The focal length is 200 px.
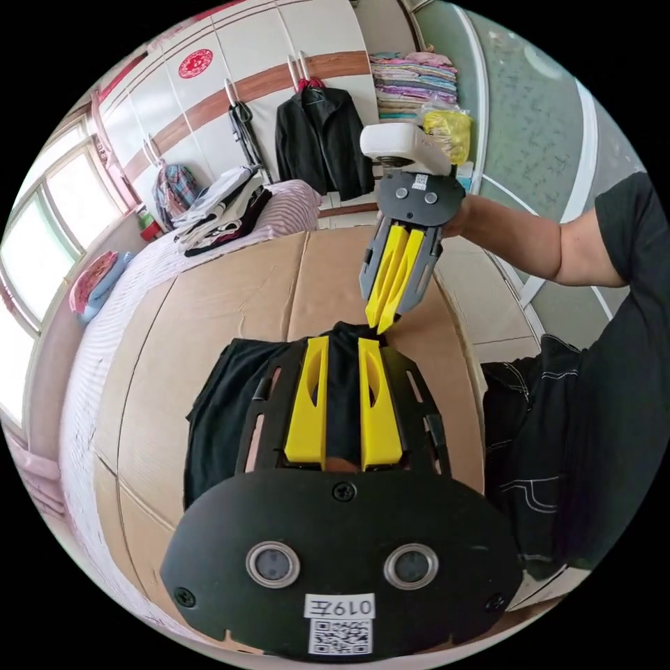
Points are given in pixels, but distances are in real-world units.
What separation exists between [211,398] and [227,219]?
2.227ft

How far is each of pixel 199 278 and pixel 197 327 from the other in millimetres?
263

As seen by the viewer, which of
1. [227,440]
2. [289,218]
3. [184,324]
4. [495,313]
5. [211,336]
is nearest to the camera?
[227,440]

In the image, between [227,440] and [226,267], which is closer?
[227,440]

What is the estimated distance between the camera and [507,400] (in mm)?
263

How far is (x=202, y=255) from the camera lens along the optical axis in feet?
2.406

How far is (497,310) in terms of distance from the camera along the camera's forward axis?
3.777 ft

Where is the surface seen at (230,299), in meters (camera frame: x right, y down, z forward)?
(-0.287, -0.107, 0.477)

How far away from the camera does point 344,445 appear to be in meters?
0.229

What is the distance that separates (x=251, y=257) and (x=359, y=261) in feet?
1.142

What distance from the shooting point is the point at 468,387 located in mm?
270

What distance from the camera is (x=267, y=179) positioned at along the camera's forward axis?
1.521m

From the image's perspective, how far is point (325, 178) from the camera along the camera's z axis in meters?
1.521

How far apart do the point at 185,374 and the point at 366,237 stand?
1.917ft

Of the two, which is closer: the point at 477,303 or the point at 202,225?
the point at 202,225

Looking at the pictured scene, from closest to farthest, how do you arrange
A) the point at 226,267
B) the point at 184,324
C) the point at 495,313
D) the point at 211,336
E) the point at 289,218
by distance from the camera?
1. the point at 211,336
2. the point at 184,324
3. the point at 226,267
4. the point at 289,218
5. the point at 495,313

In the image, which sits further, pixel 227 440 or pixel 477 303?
pixel 477 303

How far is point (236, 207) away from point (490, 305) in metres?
1.665

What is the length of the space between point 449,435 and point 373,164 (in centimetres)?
230.2

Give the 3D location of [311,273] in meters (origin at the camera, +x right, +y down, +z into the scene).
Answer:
(-0.063, -0.159, 0.459)

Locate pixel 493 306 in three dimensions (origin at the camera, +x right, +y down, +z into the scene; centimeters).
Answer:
(115.0, -23.7, 117.7)

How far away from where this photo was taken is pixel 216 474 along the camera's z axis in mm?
251

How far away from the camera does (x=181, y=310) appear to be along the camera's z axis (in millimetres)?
524
